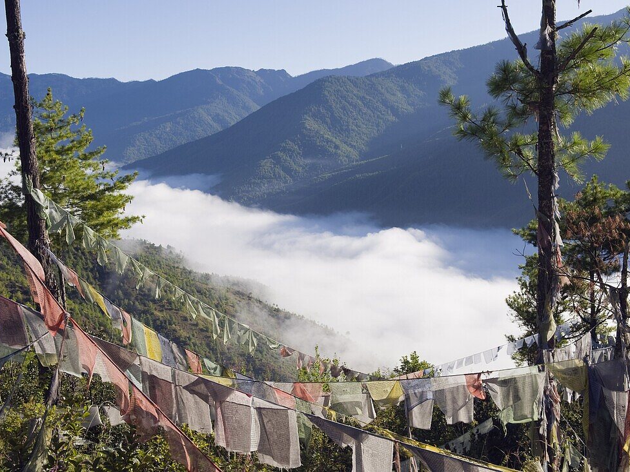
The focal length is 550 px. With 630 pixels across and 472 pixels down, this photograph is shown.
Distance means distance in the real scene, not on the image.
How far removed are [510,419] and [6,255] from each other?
6573 cm

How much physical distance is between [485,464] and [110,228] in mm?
17343

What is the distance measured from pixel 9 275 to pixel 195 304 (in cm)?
4988

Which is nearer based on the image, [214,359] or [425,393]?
[425,393]

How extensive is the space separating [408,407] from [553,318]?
8.68 feet

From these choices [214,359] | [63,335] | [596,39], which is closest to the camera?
[63,335]

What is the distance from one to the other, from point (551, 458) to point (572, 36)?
21.2ft

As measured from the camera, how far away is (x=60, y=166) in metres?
18.8

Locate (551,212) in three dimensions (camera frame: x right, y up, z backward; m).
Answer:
(3.60, 0.36, -8.40)

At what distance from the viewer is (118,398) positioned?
539 cm

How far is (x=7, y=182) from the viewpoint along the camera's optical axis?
18.8 meters

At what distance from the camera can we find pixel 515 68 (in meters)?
8.44

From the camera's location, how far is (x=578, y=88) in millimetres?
8224

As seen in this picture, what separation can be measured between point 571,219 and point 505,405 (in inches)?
150

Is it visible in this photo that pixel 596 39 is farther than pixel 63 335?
Yes

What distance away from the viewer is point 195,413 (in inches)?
255

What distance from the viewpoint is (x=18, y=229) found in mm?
17936

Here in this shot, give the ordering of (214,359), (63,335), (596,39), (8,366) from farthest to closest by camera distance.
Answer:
(214,359), (8,366), (596,39), (63,335)

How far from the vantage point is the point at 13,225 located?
59.8 ft

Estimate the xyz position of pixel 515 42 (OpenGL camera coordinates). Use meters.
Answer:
(2.94, 2.84, -8.08)

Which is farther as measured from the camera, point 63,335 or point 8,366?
point 8,366

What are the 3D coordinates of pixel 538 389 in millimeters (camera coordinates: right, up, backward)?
(3160, -2177, -7796)

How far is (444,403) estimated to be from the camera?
29.1 feet
